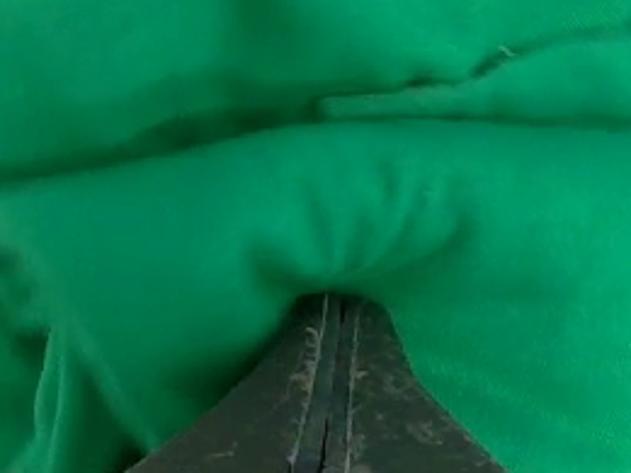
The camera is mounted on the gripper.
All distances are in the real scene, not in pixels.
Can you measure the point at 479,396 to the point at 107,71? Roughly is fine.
0.09 m
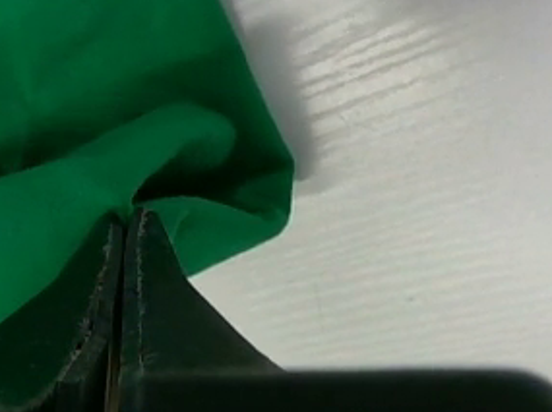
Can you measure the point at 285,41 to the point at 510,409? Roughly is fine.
0.17 m
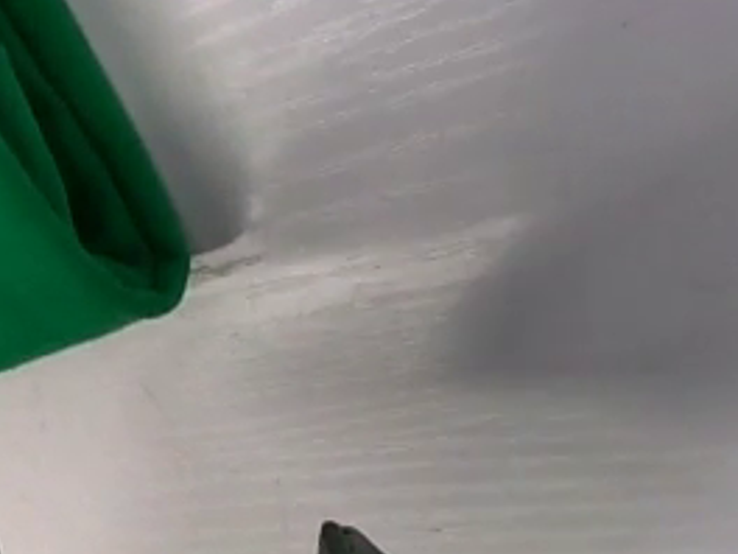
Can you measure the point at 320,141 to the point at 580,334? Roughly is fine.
0.04 m
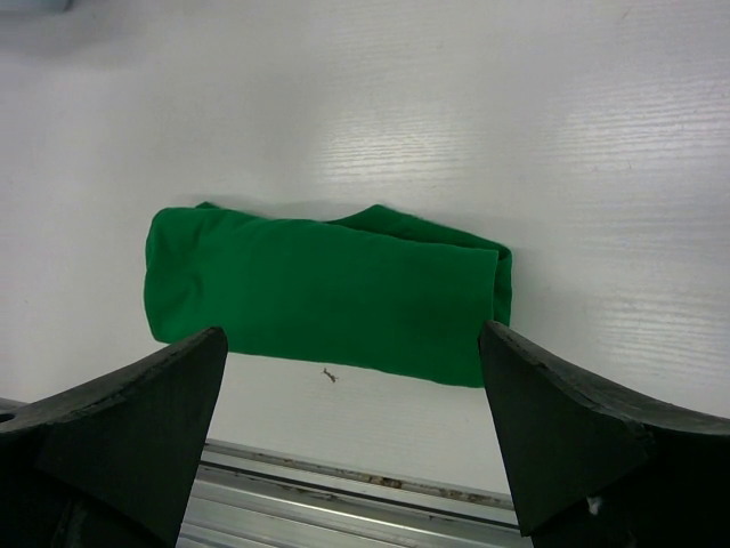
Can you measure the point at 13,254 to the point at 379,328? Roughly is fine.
0.36 m
